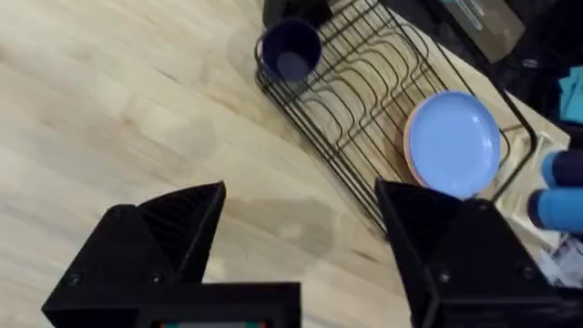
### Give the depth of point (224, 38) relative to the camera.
19.9in

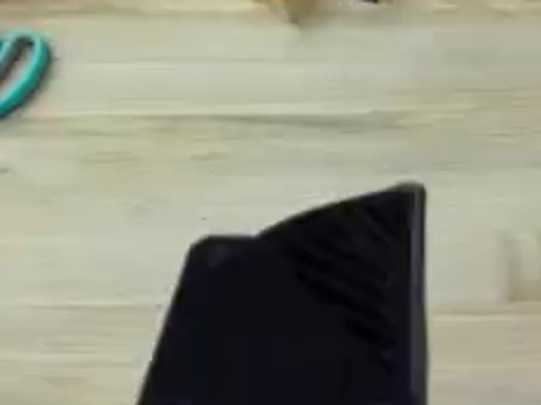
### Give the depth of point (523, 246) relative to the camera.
21.3in

